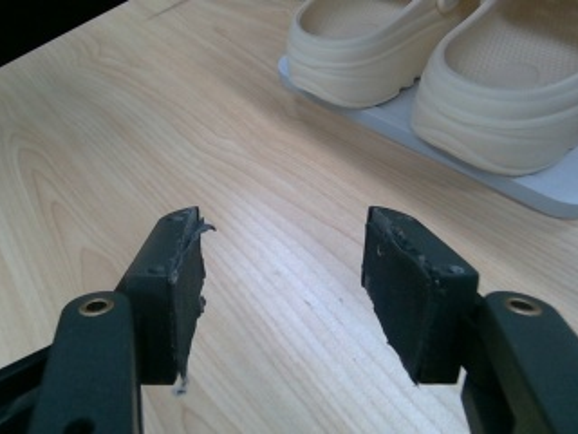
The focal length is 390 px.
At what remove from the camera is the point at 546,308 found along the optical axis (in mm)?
70

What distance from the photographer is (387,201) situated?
0.801 feet

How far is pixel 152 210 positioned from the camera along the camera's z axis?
261 millimetres

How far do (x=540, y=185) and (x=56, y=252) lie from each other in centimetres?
29.4

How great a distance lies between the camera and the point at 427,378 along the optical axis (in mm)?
79

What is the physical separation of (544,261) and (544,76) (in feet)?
0.342

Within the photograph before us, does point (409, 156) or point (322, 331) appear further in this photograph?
point (409, 156)

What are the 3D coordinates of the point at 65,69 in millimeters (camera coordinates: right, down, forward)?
(-237, -156, 394)

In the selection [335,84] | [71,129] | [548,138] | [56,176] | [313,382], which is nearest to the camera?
[313,382]

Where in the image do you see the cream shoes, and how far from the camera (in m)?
[447, 62], 0.219 m

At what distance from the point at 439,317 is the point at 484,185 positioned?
194 mm

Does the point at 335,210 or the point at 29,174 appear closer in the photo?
the point at 335,210

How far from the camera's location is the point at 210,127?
0.306 m

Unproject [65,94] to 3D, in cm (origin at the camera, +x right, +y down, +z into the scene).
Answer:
(-21.8, -12.0, 36.3)

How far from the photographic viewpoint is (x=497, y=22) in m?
0.250

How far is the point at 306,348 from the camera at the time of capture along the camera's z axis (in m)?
0.196

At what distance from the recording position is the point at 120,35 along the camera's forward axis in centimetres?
42.2

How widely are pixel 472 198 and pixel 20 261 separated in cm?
29.0
